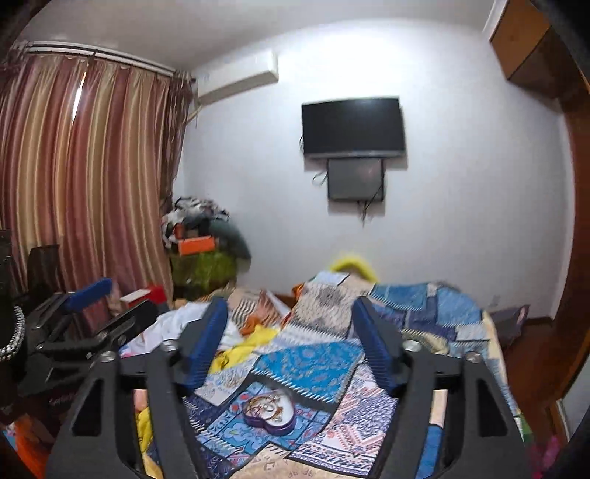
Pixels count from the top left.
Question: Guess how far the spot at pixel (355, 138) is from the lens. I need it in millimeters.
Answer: Approximately 1407 mm

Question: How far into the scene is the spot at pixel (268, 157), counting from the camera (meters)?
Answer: Approximately 1.773 m

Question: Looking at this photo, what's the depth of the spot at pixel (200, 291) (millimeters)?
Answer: Approximately 1700 mm

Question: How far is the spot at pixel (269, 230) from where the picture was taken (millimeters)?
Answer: Approximately 1891 mm

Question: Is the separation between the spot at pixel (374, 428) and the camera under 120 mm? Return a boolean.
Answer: False

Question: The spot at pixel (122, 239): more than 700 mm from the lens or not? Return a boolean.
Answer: True

